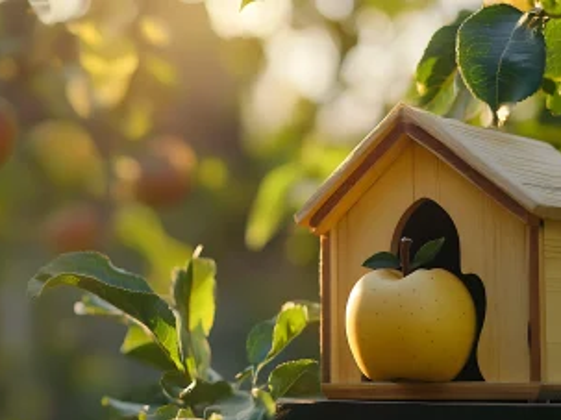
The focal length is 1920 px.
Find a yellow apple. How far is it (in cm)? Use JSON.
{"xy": [410, 324], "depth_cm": 102.3}
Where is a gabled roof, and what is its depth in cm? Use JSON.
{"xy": [480, 163], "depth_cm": 102.6}
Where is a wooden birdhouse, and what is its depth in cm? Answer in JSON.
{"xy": [489, 247], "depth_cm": 105.1}
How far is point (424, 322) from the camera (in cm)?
102.3
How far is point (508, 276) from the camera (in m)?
1.04
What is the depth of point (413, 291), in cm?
102.7
